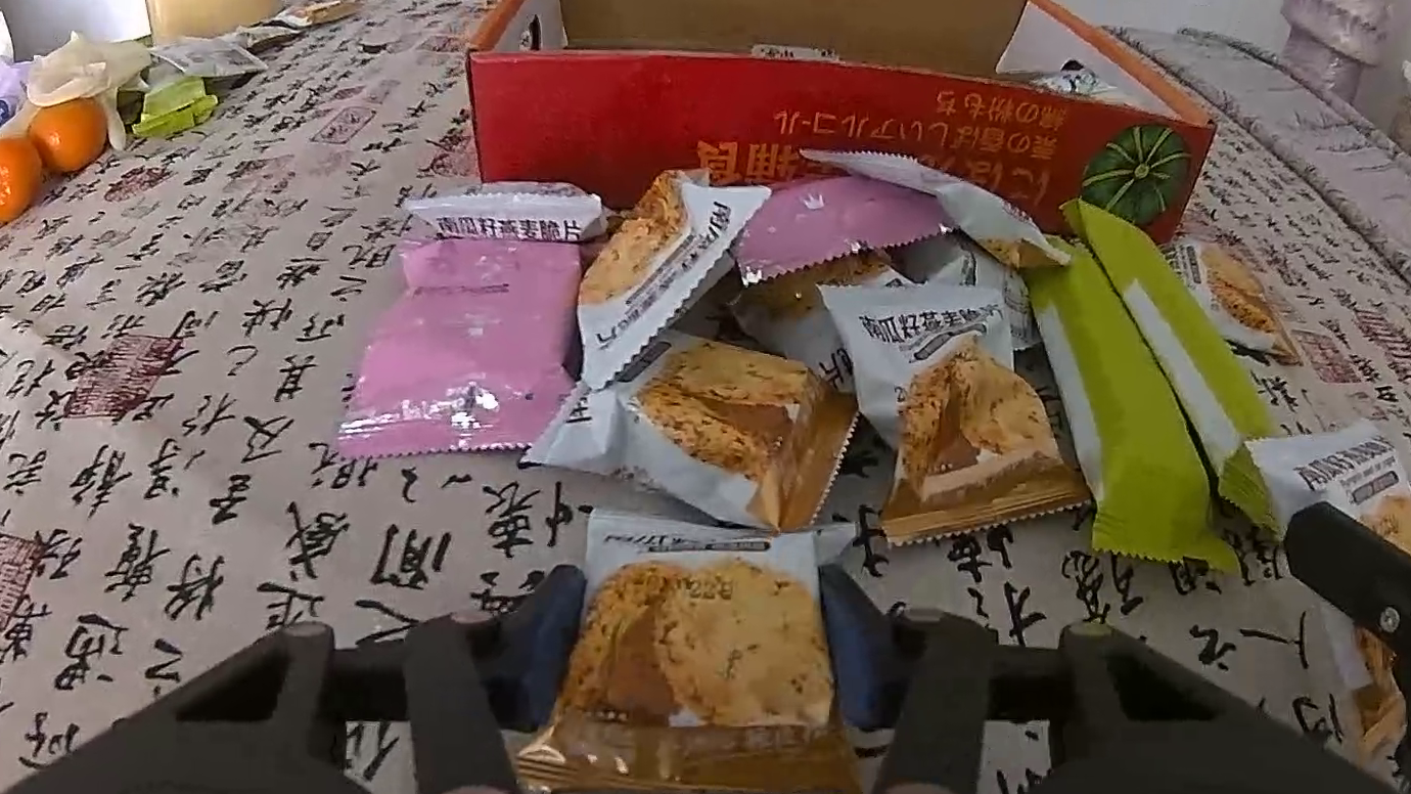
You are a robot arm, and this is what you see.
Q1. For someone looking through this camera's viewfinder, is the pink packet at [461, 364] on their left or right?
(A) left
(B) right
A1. (A)

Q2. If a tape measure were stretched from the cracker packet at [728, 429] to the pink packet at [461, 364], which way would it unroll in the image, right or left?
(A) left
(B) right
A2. (A)

